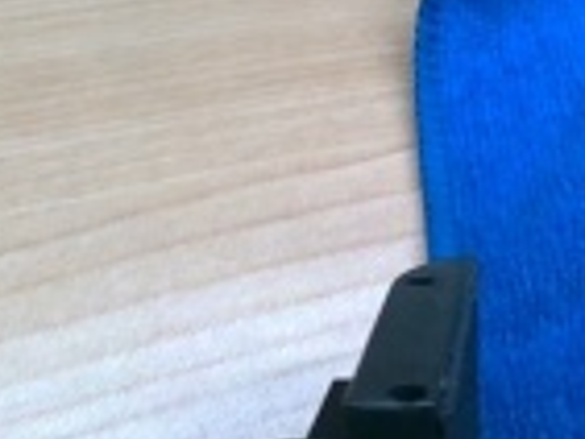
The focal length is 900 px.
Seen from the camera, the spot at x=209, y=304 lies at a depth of 0.156 m.
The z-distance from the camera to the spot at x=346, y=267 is 0.157 m.
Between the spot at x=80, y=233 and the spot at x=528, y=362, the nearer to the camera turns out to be the spot at x=528, y=362.
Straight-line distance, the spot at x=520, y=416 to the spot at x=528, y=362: 0.010 m.
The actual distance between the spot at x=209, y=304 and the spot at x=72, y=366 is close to 0.022 m.
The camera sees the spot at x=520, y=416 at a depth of 0.138 m.
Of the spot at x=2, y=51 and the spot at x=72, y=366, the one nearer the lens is the spot at x=72, y=366.
